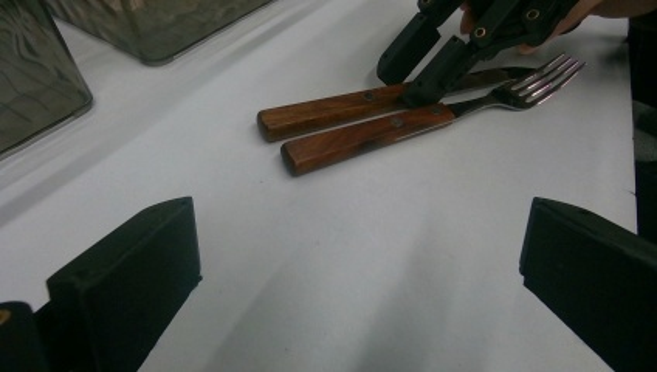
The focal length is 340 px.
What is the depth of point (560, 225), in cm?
6.8
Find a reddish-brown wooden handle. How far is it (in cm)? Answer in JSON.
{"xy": [313, 151], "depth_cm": 15.6}
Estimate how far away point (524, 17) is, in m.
0.157
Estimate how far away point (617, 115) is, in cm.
22.1
